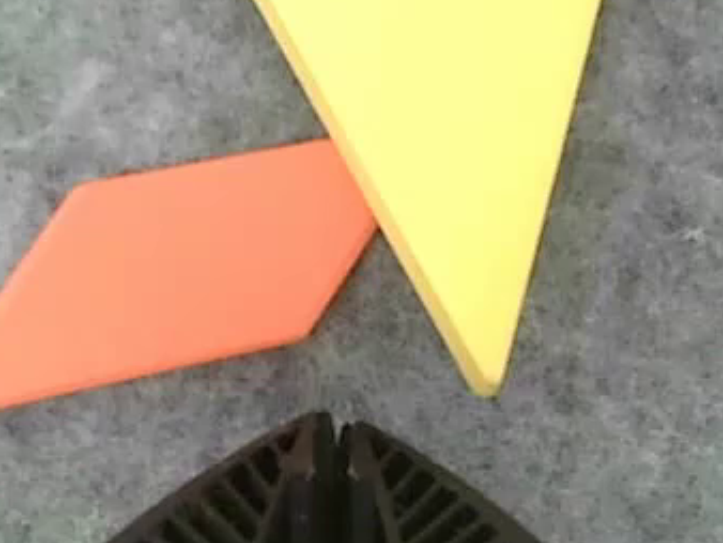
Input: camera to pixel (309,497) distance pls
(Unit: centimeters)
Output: It's about 11 centimeters away.
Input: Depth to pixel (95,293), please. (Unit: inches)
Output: The camera is 5 inches from pixel (95,293).
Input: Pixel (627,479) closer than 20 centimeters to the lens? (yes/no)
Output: yes
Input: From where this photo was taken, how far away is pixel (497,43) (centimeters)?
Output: It's roughly 12 centimeters from the lens.
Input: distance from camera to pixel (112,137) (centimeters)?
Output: Maybe 13 centimeters.
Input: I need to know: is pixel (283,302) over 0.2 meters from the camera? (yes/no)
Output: no
